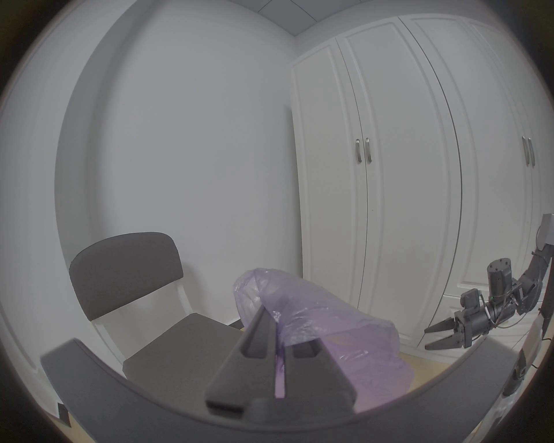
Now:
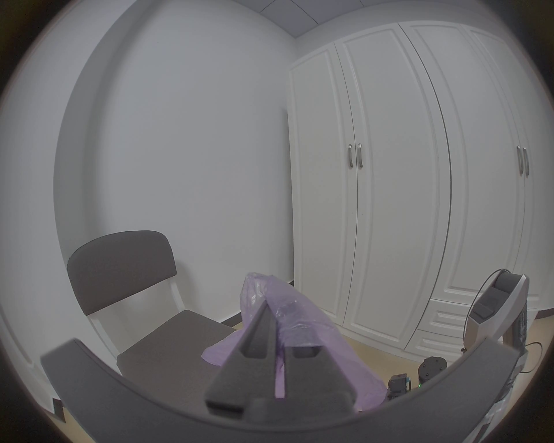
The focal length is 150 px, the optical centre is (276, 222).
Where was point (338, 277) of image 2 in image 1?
[348, 275]
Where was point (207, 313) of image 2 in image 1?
[215, 316]
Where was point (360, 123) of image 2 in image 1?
[366, 117]
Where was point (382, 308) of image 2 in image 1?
[394, 306]
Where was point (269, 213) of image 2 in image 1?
[275, 212]
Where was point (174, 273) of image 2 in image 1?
[180, 276]
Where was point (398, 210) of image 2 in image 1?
[408, 205]
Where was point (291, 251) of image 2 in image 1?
[299, 251]
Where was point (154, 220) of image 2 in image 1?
[159, 221]
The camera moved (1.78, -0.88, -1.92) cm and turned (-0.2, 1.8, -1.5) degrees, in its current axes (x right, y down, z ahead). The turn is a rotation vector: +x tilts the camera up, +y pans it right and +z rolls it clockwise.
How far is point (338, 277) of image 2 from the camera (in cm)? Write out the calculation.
Match in image 1: (348, 275)
Lens distortion: too large to triangulate
Depth by eye ≈ 76.4 cm
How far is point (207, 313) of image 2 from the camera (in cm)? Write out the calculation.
Match in image 1: (215, 316)
Lens distortion: too large to triangulate
Depth by eye ≈ 78.0 cm
